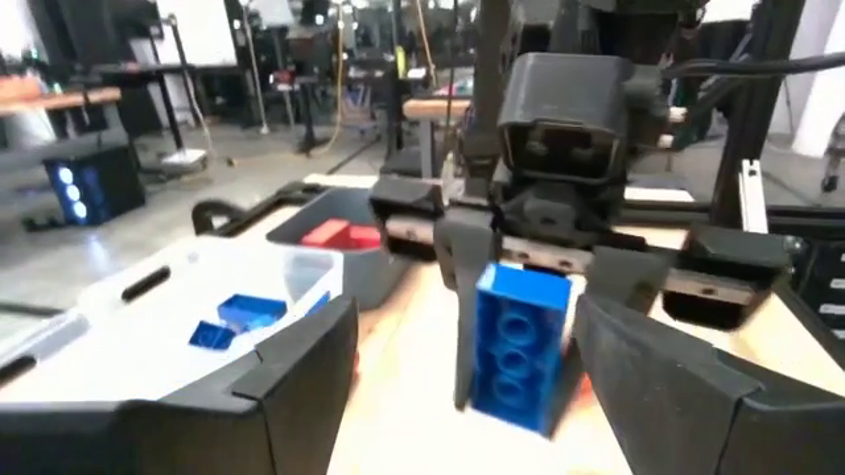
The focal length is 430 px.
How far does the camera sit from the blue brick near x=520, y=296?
Roughly 14.0 centimetres.
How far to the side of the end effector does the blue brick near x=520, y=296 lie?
2.1 centimetres right.
